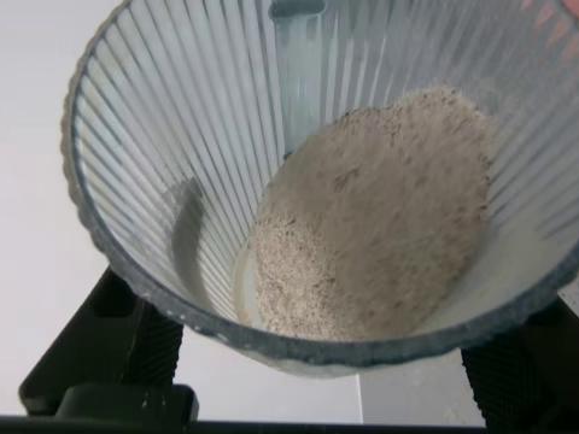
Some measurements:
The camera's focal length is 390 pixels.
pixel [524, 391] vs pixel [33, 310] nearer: Pixel [524, 391]
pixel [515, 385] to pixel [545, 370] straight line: 9 millimetres
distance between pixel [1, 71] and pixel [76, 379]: 415 millimetres
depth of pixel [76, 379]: 66 millimetres
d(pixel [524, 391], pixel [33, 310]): 513 millimetres
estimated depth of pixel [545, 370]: 70 millimetres
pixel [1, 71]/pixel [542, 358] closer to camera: Pixel [542, 358]
